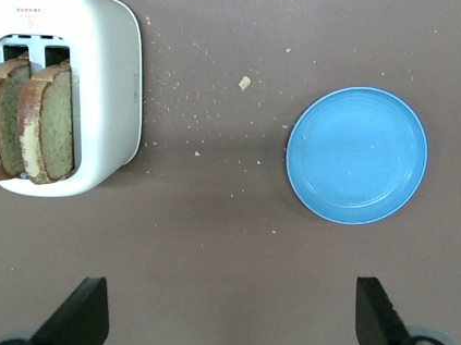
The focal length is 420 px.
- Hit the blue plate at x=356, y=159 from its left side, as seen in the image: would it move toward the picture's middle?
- no
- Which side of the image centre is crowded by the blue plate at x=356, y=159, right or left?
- right
